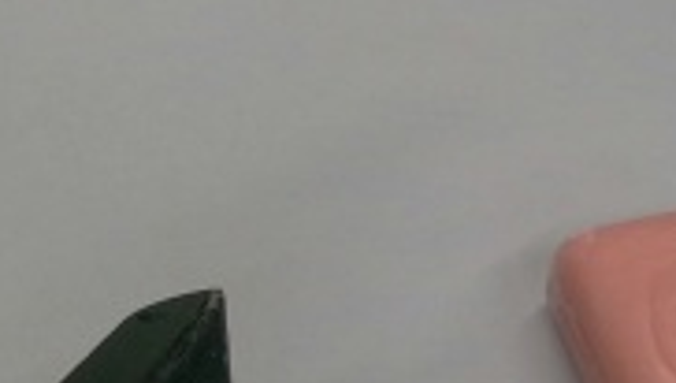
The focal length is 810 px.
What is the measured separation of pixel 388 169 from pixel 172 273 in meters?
0.070

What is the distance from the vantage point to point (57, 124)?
0.864 feet

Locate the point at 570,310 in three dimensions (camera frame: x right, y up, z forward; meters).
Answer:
(0.057, -0.029, 0.190)

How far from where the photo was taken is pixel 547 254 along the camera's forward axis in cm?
22.3

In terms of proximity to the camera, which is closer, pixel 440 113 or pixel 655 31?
pixel 440 113

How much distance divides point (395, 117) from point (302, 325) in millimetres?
81

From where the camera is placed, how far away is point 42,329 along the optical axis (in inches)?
8.43

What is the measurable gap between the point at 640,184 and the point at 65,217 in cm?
16.9

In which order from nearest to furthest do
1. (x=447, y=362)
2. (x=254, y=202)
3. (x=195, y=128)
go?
(x=447, y=362), (x=254, y=202), (x=195, y=128)

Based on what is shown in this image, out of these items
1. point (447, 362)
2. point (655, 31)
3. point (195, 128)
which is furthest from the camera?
point (655, 31)

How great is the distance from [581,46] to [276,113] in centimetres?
10.8

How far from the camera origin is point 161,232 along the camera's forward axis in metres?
0.233

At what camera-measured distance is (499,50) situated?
280 mm

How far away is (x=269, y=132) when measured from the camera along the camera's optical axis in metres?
0.258

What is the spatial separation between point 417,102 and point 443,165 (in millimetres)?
28

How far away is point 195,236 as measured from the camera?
232mm

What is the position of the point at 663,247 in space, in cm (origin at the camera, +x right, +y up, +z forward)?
(7.9, -1.3, 18.9)

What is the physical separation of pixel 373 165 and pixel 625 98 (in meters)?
0.088

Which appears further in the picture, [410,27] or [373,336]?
[410,27]

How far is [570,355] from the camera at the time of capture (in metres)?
0.202

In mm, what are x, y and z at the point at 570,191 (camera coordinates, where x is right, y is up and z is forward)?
(70, 0, 238)

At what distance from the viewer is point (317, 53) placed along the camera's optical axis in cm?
28.1

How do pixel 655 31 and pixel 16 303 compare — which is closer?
pixel 16 303
